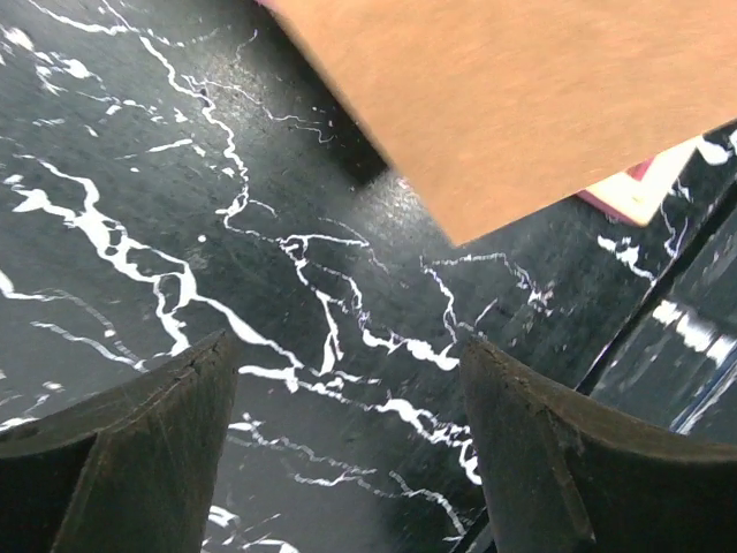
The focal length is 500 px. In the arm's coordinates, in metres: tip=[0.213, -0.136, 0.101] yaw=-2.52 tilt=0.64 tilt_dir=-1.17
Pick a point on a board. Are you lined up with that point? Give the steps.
Board: at (567, 92)
Spot straight below the gripper: (319, 272)
Offset right in the picture ≈ 0.049 m
Offset up in the picture ≈ 0.068 m
Picture right, in the arm's axes = (cos(yaw), sin(yaw)) = (cos(-2.52), sin(-2.52)) = (-0.813, -0.582)
Picture up, in the arm's axes = (-sin(yaw), cos(yaw)) = (0.582, -0.813)
Move = offset right * picture right + offset up * picture up = 0.049 * (-0.813, -0.582) + 0.068 * (0.582, -0.813) = (0.000, -0.084) m
New position = tip + move = (0.213, -0.136) + (0.000, -0.084) = (0.213, -0.220) m
Length of the move = sqrt(0.000^2 + (-0.084)^2) = 0.084 m
Lined up (within 0.02 m)? 0.084 >= 0.02, so no
